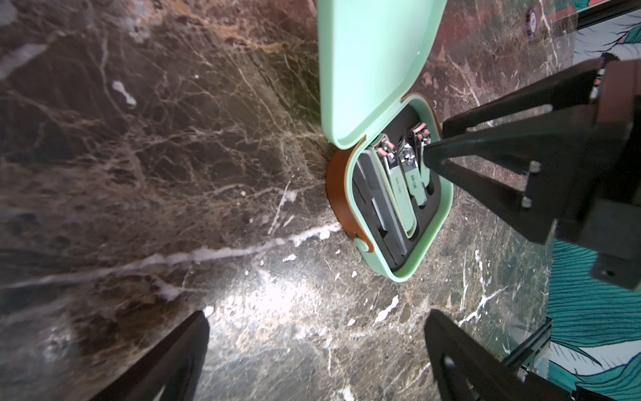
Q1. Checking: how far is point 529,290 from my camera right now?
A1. Approx. 437 mm

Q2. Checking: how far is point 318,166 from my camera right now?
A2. Approx. 141 mm

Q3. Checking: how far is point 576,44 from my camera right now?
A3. Approx. 562 mm

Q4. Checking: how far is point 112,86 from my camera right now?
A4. Approx. 86 mm

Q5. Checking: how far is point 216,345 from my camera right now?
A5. Approx. 113 mm

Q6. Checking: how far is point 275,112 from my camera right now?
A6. Approx. 123 mm

